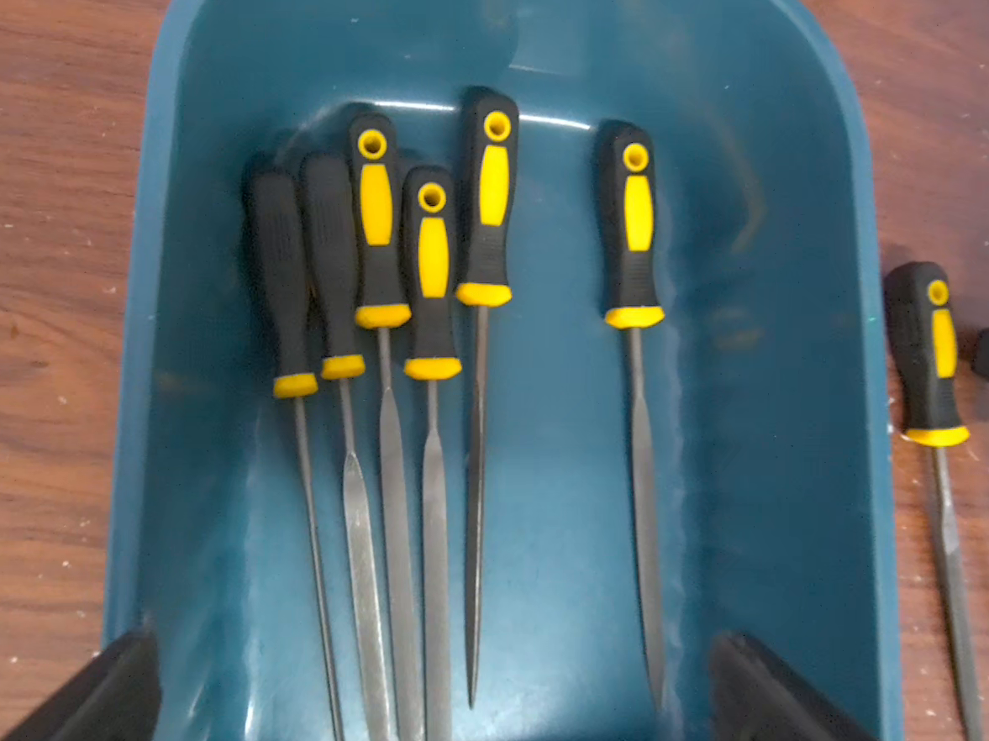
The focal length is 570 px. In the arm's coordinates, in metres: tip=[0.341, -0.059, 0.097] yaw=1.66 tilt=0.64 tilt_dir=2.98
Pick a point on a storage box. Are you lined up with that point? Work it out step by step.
Storage box: pixel (780, 301)
Spot straight below the gripper: (378, 543)
Error right in the image ≈ 0.108 m
Error up in the image ≈ 0.065 m
Image right, in the arm's axes = (cos(yaw), sin(yaw)) = (cos(1.66), sin(1.66)) = (-0.089, 0.996)
Image up, in the arm's axes = (-sin(yaw), cos(yaw)) = (-0.996, -0.089)
Move = error right * image right + error up * image up = 0.108 * (-0.089, 0.996) + 0.065 * (-0.996, -0.089) = (-0.074, 0.102) m
Target = tip + move = (0.341, -0.059) + (-0.074, 0.102) = (0.267, 0.043) m
Distance to move = sqrt((-0.074)^2 + 0.102^2) = 0.126 m
Lined up (within 0.02 m)? 0.126 >= 0.02, so no
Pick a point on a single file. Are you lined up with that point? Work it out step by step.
Single file: pixel (633, 231)
Spot straight below the gripper: (378, 543)
Error right in the image ≈ 0.080 m
Error up in the image ≈ 0.090 m
Image right, in the arm's axes = (cos(yaw), sin(yaw)) = (cos(1.66), sin(1.66)) = (-0.089, 0.996)
Image up, in the arm's axes = (-sin(yaw), cos(yaw)) = (-0.996, -0.089)
Move = error right * image right + error up * image up = 0.080 * (-0.089, 0.996) + 0.090 * (-0.996, -0.089) = (-0.097, 0.072) m
Target = tip + move = (0.341, -0.059) + (-0.097, 0.072) = (0.244, 0.013) m
Distance to move = sqrt((-0.097)^2 + 0.072^2) = 0.121 m
Lined up (within 0.02 m)? 0.121 >= 0.02, so no
